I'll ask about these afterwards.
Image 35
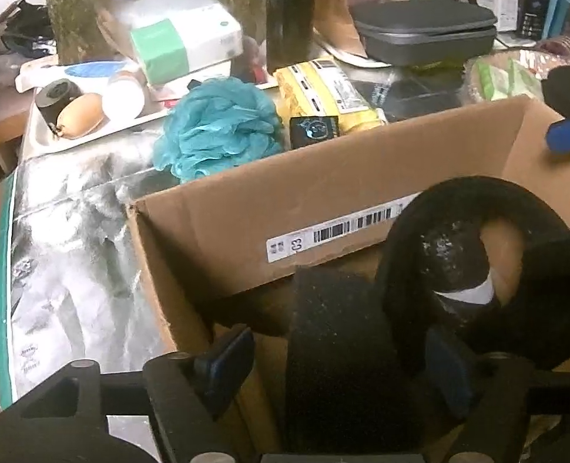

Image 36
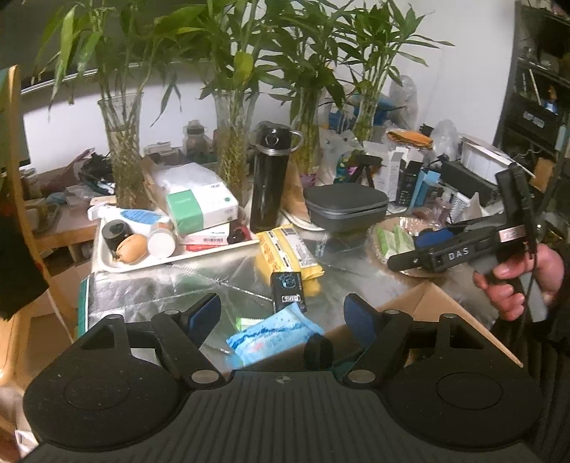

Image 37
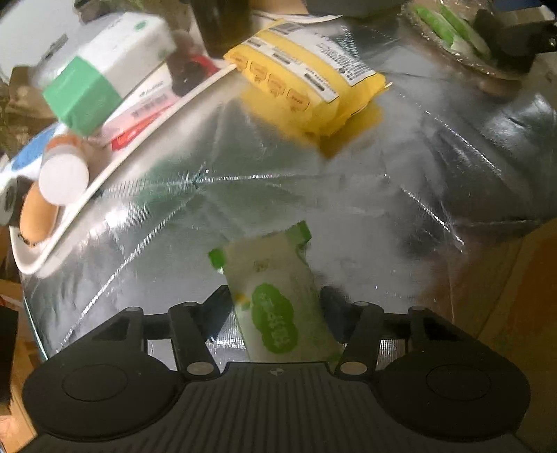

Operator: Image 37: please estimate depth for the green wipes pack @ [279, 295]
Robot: 134 mm
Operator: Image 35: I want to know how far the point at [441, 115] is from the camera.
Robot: 232 mm
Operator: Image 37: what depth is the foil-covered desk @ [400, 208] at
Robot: 179 mm
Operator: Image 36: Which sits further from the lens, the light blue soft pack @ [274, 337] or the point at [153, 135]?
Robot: the point at [153, 135]
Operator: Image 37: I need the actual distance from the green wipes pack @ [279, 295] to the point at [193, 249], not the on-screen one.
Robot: 84 mm
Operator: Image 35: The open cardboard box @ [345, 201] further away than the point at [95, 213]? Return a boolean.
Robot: false
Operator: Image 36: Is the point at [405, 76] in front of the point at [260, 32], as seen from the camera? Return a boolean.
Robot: false
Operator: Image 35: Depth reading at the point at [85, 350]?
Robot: 322 mm
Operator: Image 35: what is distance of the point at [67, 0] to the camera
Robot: 508 mm
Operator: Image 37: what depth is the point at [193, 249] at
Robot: 185 mm
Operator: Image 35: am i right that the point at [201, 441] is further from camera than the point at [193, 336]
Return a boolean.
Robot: false
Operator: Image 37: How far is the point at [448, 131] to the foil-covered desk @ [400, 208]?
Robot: 109 mm
